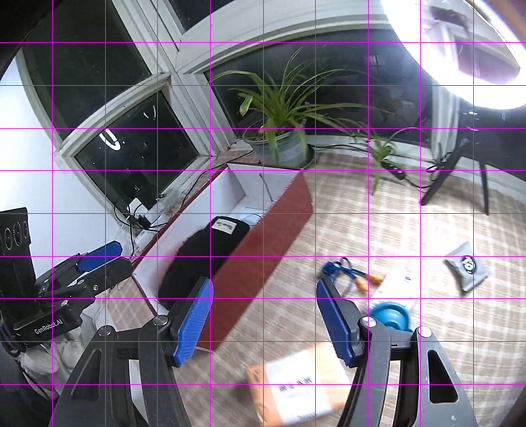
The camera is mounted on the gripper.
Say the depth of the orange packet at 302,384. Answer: Close to 17 centimetres.
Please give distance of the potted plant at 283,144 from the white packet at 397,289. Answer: 35 centimetres
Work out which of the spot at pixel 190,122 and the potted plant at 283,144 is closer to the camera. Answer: Should be the potted plant at 283,144.
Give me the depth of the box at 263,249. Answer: Estimated at 29 centimetres.
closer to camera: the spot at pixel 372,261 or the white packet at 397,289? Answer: The white packet at 397,289, by the look of it.
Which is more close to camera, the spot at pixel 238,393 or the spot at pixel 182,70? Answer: The nearer one is the spot at pixel 238,393.
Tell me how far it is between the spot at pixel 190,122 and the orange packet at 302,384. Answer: Just about 75 centimetres.
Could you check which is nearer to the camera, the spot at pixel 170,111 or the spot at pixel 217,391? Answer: The spot at pixel 217,391 is closer to the camera.
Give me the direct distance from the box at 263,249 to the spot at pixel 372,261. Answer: I get 17 centimetres.
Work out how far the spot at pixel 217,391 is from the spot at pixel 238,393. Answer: Best guess: 4 centimetres.
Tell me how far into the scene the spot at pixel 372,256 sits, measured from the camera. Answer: 28 centimetres.
